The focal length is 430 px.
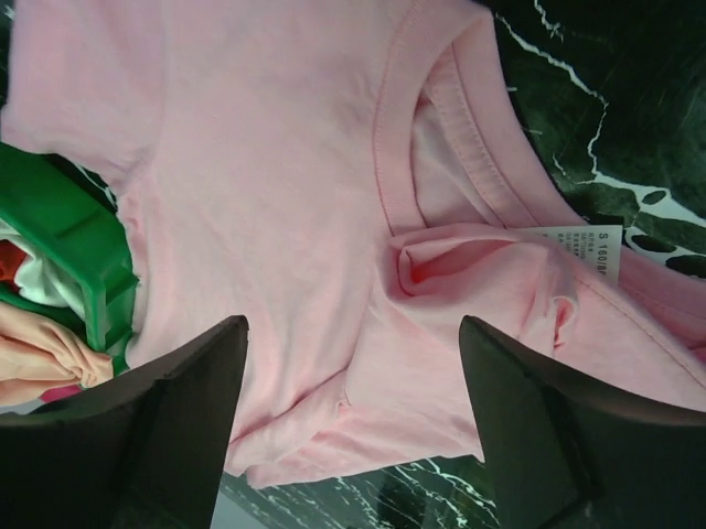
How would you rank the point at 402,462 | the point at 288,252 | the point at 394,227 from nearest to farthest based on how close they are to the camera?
the point at 394,227, the point at 288,252, the point at 402,462

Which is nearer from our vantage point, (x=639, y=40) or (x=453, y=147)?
(x=639, y=40)

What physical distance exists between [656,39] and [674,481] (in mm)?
126

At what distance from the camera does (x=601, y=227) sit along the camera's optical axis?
162 millimetres

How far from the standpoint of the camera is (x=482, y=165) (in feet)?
0.557

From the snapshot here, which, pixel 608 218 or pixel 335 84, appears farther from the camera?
pixel 335 84

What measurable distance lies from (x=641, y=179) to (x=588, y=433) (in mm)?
116

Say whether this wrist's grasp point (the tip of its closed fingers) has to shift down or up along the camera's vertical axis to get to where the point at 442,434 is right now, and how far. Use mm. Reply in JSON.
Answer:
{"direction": "down", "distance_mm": 98}

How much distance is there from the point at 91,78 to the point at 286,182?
0.143 meters

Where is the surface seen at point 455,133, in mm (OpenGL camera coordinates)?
(38, 53, -169)

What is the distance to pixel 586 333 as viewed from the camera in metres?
0.187

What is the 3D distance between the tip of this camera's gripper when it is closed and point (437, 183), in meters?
0.079

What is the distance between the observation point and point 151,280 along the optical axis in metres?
0.380

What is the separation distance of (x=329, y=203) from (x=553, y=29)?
0.413ft

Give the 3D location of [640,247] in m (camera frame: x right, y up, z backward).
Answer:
(0.108, 0.008, -0.163)

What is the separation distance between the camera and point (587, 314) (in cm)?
17.7

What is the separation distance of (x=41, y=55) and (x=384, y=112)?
9.22 inches

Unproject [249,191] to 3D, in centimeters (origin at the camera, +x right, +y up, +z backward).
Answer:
(-6.2, 4.5, -25.0)

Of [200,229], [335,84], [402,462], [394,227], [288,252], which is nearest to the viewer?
[335,84]

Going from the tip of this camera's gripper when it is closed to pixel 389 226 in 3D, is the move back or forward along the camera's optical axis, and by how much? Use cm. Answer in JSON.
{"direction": "forward", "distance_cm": 6.5}

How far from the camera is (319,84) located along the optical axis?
186 millimetres

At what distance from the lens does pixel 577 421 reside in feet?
0.233

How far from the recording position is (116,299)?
0.372 m

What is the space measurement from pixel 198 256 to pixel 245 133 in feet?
0.431

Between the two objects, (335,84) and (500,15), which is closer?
(500,15)

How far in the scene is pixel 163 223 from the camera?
12.41 inches

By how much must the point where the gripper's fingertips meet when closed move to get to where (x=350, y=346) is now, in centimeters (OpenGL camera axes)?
(-0.3, -3.4, -14.8)
